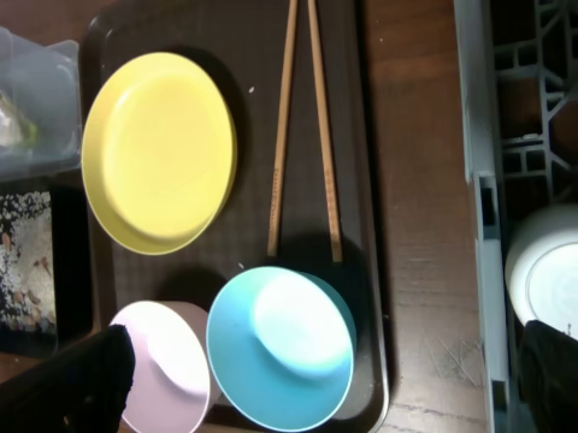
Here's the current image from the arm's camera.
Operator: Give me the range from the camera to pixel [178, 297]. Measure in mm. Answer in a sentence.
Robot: Pixel [178, 297] sits 382 mm from the camera.
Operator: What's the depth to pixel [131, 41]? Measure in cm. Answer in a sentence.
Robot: The distance from the camera to pixel [131, 41] is 40.3 cm.
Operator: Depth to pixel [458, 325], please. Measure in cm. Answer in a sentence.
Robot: Looking through the camera, pixel [458, 325] is about 27.0 cm away.
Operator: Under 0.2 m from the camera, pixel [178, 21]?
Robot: No.
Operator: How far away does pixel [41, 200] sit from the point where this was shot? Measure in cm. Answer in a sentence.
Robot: From the viewpoint of this photo, pixel [41, 200] is 47.2 cm away.
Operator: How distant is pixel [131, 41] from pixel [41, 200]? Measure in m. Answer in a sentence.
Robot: Pixel [41, 200] and pixel [131, 41] are 0.215 m apart.
